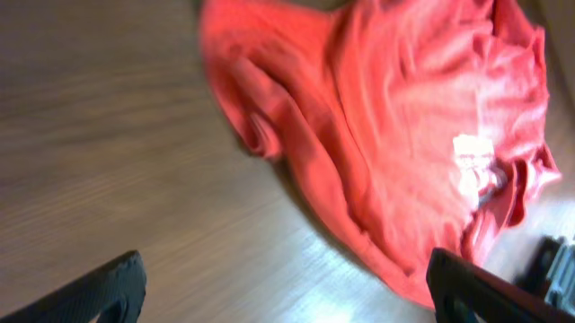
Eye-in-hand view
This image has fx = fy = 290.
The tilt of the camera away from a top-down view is 31 deg.
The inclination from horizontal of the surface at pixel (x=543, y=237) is 0 deg.
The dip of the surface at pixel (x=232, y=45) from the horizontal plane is 1 deg.
